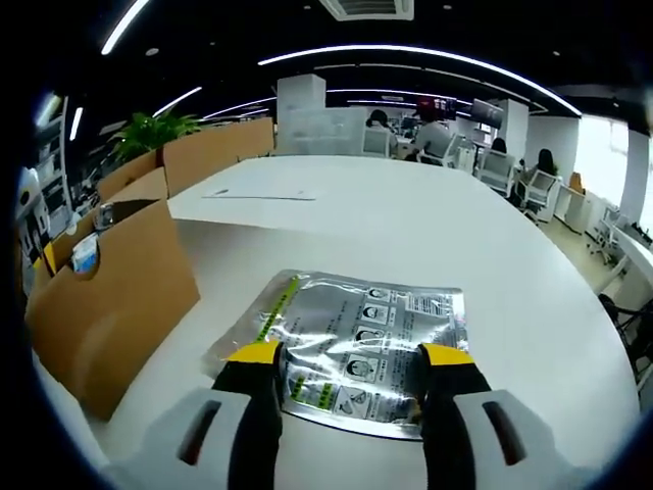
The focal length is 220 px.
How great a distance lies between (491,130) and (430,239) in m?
3.530

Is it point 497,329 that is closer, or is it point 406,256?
point 497,329

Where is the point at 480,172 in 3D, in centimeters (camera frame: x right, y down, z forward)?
(177.4, -100.1, 227.2)

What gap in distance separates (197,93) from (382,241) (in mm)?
5533

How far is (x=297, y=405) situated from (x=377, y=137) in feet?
8.403

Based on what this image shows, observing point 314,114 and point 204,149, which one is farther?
point 314,114

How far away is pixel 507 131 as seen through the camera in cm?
352.4

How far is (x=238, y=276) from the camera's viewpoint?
184 mm

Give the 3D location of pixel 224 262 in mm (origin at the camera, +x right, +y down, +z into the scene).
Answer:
(-126, 15, 202)

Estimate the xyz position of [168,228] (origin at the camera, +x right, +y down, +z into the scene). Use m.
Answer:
(-0.122, -0.014, 0.112)

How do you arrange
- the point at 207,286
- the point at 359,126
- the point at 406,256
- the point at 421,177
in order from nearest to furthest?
1. the point at 207,286
2. the point at 406,256
3. the point at 421,177
4. the point at 359,126

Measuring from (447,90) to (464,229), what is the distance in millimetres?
5794

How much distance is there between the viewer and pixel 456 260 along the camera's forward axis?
0.209 m

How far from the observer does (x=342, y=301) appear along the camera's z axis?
0.149 m

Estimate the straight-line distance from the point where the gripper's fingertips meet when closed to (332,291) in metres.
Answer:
0.043

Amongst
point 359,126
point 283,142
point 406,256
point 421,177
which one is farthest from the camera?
point 283,142

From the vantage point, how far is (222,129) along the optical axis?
0.138m

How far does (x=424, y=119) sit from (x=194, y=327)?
9.282ft

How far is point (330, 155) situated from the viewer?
0.887 m

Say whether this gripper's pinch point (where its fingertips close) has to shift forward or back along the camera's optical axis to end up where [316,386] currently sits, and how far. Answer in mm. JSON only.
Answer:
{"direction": "back", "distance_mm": 33}

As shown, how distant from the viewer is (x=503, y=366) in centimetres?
9.8

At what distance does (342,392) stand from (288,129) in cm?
115.8

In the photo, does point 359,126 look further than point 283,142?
No

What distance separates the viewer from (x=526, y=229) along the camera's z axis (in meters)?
0.293

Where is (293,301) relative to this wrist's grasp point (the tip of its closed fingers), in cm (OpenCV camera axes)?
(-4.8, -1.7, 2.0)

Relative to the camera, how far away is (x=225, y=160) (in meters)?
0.157

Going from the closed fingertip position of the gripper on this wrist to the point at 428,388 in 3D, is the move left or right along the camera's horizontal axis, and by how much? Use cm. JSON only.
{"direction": "right", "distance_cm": 2.2}
